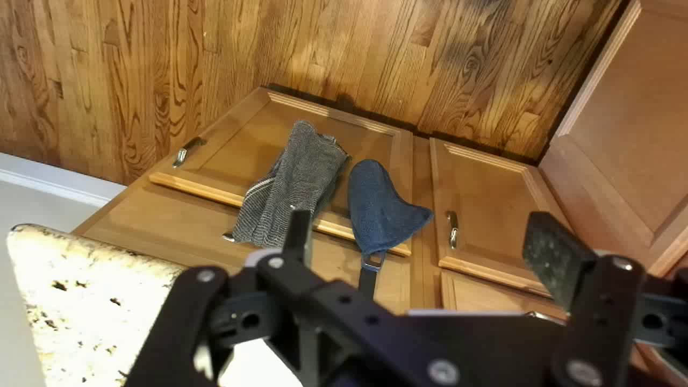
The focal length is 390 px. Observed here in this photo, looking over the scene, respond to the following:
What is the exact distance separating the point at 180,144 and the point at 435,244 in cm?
111.9

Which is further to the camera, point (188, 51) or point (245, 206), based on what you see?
point (188, 51)

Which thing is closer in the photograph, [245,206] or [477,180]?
[245,206]

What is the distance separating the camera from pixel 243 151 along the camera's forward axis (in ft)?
2.917

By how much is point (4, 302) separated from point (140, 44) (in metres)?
1.002

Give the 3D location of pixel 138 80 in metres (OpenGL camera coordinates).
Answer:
(-0.722, 0.396, -1.376)

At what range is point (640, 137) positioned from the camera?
0.769 m

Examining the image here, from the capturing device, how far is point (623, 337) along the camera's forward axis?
80mm

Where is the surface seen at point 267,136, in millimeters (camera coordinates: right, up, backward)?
(-195, 145, -986)

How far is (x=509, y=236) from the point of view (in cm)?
82.9

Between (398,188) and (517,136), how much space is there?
0.621 m

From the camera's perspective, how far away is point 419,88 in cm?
126.4

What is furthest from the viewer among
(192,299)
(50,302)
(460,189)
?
(460,189)

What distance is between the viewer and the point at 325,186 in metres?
0.691

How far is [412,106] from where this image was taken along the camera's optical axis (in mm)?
1295

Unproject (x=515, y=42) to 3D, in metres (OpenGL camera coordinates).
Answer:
(0.494, 0.444, -1.152)

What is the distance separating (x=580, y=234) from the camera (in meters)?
0.880

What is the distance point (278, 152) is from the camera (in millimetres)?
926

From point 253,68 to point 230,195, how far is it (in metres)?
0.755

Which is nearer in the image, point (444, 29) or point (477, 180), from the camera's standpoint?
point (477, 180)

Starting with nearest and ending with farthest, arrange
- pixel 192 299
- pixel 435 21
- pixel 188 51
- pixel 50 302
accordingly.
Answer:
1. pixel 192 299
2. pixel 50 302
3. pixel 435 21
4. pixel 188 51

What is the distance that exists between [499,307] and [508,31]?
0.851m

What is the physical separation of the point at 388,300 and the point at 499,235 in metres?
0.351
